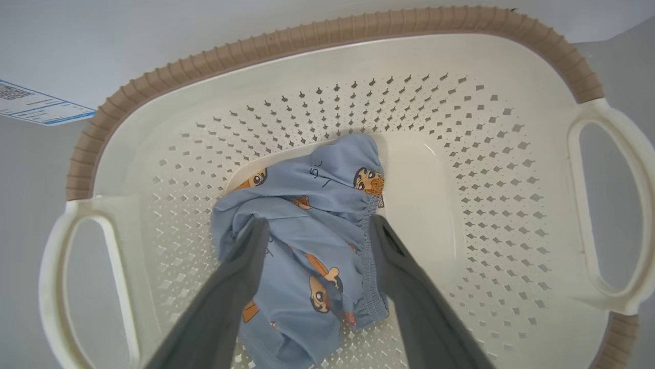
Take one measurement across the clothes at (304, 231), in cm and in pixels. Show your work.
True size ≈ 16.8 cm
Opposite edges: (284, 161), (338, 347)
Size in pixels = √((338 - 284)² + (347 - 161)²) = 194 px
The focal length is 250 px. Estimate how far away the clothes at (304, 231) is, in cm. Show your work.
Depth = focal length · true size / size in pixels = 250 · 16.8 / 194 = 21.6 cm
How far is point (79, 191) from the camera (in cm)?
12.9
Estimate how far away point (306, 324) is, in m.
0.199
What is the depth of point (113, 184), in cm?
14.1
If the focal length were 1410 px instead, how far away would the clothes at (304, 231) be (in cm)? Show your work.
Depth = focal length · true size / size in pixels = 1410 · 16.8 / 194 = 122.1 cm
